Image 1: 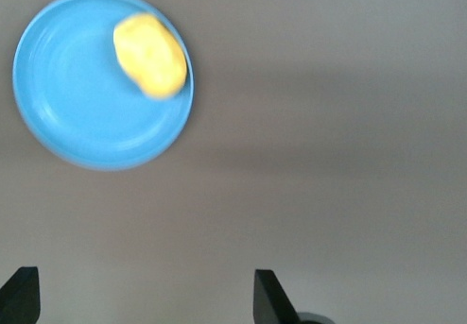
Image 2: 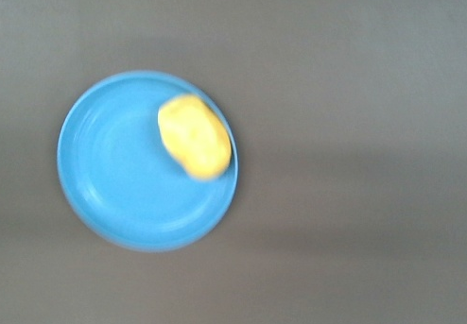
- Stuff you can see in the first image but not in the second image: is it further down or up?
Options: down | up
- down
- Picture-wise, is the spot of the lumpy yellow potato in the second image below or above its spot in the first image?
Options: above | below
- below
